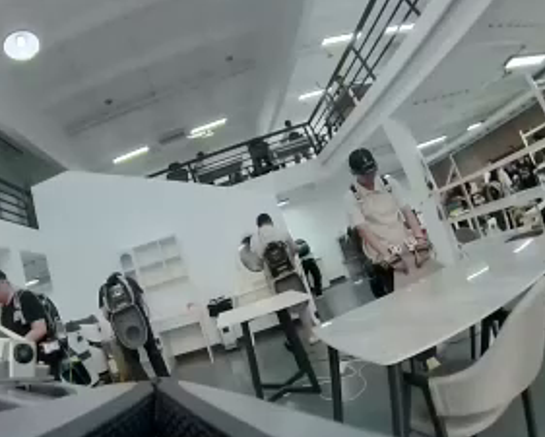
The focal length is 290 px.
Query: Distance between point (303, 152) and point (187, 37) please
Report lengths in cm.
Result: 368.3
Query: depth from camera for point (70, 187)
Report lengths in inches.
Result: 161.6
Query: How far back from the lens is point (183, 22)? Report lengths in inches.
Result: 206.2
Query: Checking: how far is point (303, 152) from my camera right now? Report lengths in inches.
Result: 285.8
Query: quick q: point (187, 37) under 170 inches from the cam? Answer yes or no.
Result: No
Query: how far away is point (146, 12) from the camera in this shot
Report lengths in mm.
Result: 4605
